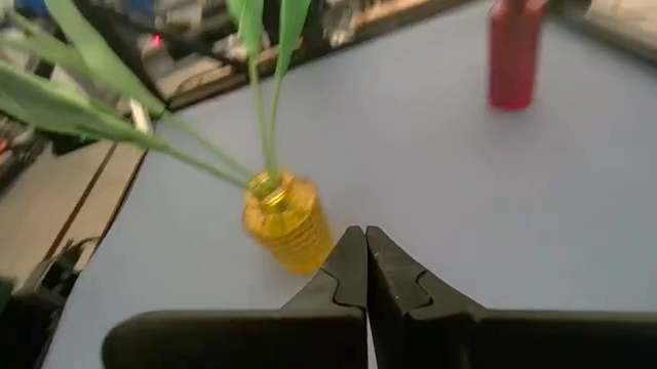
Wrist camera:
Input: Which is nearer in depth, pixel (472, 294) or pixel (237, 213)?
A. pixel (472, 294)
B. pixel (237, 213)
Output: A.
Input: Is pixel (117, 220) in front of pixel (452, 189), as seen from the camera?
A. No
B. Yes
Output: A.
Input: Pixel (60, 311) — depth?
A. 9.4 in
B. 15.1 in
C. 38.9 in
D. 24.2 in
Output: B.
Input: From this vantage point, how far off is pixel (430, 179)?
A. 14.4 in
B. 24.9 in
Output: A.
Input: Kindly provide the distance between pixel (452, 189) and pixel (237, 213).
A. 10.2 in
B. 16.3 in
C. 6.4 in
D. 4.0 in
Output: A.
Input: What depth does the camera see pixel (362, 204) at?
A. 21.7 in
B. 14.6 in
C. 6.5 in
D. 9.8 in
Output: B.
